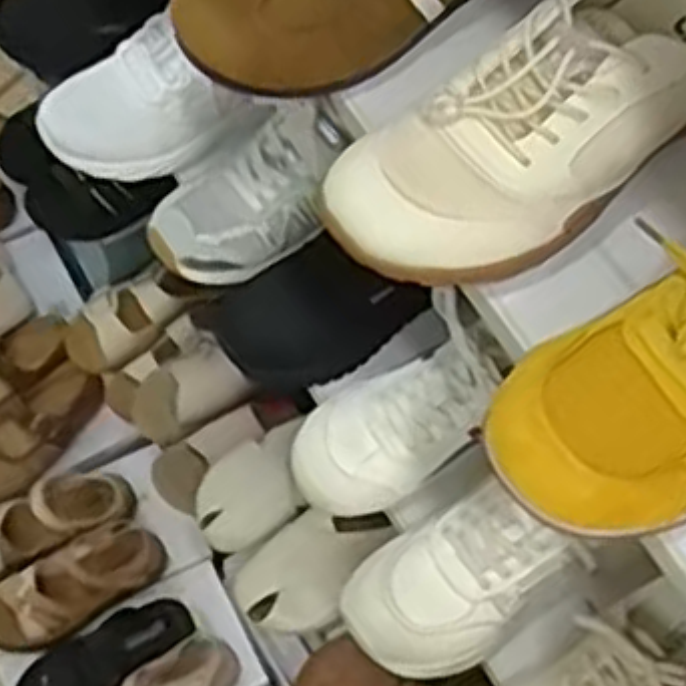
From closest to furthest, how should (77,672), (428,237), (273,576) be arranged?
(428,237) → (273,576) → (77,672)

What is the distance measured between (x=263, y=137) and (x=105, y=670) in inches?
32.36

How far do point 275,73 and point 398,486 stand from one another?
0.358 meters

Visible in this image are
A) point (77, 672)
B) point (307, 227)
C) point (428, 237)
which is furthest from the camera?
point (77, 672)

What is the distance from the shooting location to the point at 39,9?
3.323 feet

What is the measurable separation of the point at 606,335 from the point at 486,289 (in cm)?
8.0

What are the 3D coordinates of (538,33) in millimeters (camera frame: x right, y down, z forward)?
(88, -140, 533)

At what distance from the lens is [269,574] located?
1126mm

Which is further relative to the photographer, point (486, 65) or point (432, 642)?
point (432, 642)

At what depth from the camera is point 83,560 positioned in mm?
1484

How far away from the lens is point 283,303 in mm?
860

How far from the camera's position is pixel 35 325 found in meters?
1.621

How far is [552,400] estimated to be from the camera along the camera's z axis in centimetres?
48.4

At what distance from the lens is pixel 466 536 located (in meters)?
0.767

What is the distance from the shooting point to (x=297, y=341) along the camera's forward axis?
859 mm

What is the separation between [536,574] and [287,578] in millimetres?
398

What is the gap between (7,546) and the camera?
146.3 cm

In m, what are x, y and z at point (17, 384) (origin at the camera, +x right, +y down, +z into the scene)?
(-0.444, 0.056, 1.565)

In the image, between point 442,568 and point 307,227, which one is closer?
point 442,568

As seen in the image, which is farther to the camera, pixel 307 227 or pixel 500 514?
pixel 307 227

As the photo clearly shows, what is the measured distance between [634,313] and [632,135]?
9.5 cm

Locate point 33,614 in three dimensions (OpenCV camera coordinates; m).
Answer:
(-0.389, 0.341, 1.442)

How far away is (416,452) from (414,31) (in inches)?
12.73
